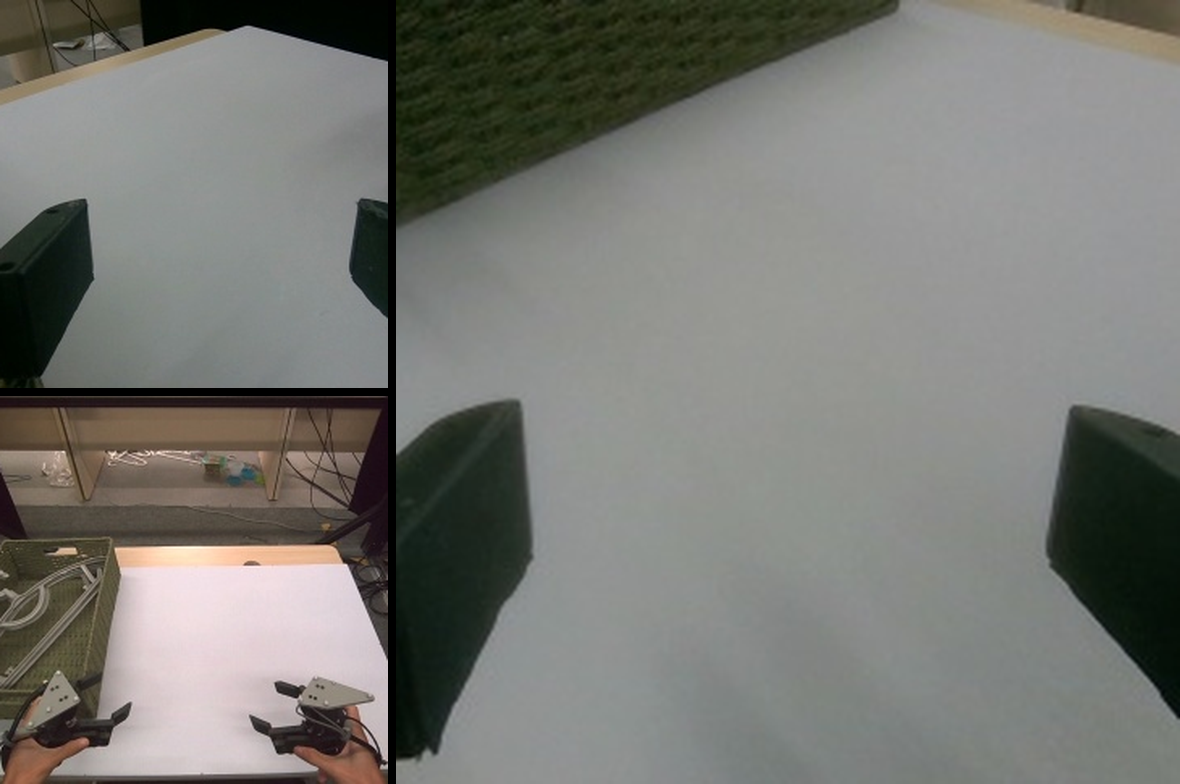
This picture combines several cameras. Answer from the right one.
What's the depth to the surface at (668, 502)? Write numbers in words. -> Twenty-two centimetres
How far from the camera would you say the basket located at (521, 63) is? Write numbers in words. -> Thirty-three centimetres
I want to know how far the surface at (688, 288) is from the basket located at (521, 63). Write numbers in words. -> Fifteen centimetres
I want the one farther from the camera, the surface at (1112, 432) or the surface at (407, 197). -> The surface at (407, 197)
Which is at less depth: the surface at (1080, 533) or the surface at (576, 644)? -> The surface at (1080, 533)
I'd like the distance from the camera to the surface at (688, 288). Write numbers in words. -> Twenty-nine centimetres
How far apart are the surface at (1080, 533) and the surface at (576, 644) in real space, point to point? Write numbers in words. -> Fourteen centimetres
